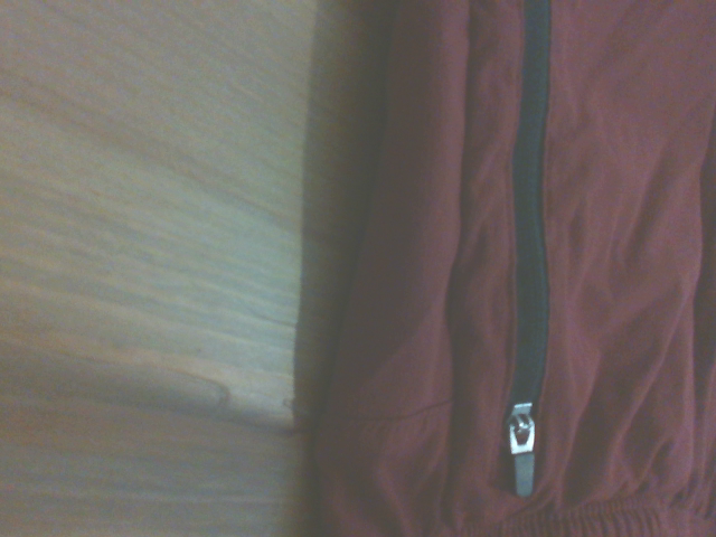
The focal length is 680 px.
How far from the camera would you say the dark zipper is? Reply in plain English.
Measured from the camera, the dark zipper is 5.7 inches away.
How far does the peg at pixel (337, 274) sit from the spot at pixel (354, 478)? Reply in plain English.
The camera can't see the peg from here.
